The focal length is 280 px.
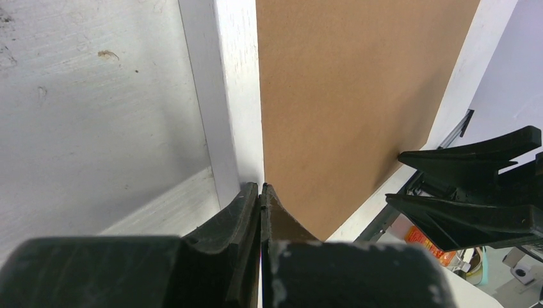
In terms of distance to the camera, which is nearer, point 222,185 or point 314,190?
point 222,185

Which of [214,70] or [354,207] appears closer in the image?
[214,70]

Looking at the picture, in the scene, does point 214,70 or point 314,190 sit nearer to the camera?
point 214,70

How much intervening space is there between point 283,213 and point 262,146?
5.0cm

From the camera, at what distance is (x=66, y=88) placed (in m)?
0.094

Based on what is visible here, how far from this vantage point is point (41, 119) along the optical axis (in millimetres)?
93

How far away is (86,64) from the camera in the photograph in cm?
9.5

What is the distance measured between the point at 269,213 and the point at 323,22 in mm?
103

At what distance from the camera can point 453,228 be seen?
0.903 ft

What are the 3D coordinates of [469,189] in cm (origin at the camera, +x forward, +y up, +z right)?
(30.5, -3.6, 22.2)

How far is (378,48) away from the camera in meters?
0.189

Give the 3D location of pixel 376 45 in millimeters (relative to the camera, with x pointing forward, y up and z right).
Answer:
(186, 75, 72)

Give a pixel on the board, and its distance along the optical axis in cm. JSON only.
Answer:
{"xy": [346, 96], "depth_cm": 18.6}

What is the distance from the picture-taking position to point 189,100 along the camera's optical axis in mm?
130

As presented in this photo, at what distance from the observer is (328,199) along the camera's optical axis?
0.234 meters

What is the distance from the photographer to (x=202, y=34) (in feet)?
0.346

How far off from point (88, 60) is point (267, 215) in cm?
8.3

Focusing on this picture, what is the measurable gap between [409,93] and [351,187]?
10.5 cm
